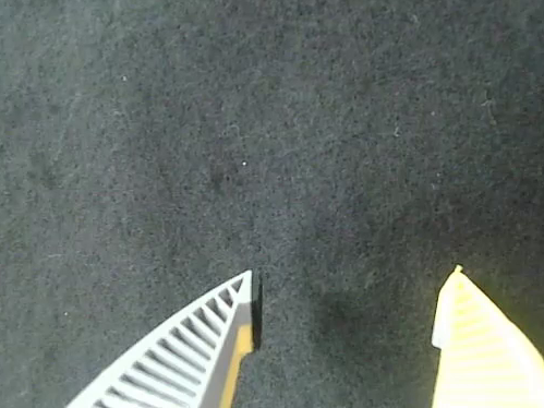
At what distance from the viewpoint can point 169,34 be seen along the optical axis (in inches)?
6.16

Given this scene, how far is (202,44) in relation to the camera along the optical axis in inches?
5.99

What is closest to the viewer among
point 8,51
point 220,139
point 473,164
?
point 473,164

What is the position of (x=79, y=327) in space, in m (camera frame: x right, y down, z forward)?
(-0.060, 0.039, 0.156)

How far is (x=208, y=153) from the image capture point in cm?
14.7

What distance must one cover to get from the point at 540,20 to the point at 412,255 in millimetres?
66

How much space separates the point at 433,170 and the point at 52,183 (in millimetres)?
121

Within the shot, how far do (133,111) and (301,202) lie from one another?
63 millimetres

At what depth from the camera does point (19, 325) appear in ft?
0.541

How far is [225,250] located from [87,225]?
49 millimetres

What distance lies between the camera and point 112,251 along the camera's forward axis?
0.509 feet

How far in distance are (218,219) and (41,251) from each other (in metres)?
0.064

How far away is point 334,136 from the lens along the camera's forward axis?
13.5 cm

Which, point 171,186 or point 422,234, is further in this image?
point 171,186

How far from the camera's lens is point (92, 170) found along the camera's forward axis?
16.1 centimetres

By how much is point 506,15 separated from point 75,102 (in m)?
0.131

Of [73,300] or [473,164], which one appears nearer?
[473,164]

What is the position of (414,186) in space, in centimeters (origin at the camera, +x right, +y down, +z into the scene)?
(3.7, -0.5, 12.6)

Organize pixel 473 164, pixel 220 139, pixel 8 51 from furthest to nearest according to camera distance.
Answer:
1. pixel 8 51
2. pixel 220 139
3. pixel 473 164

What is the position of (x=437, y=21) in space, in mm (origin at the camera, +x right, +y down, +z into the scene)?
(43, -48, 129)

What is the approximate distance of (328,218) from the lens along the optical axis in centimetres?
13.3

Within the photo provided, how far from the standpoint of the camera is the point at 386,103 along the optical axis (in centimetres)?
13.1
